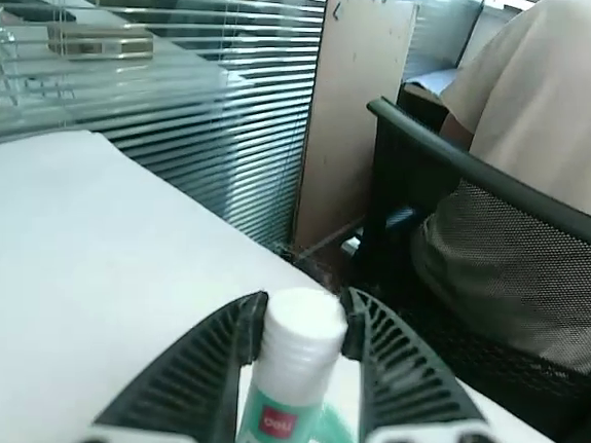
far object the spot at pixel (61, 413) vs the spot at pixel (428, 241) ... The spot at pixel (428, 241)
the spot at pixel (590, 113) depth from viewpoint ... 66.6 centimetres
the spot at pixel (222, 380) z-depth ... 9.4 centimetres
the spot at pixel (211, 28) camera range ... 89.5 centimetres
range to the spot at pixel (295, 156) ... 126.4 centimetres
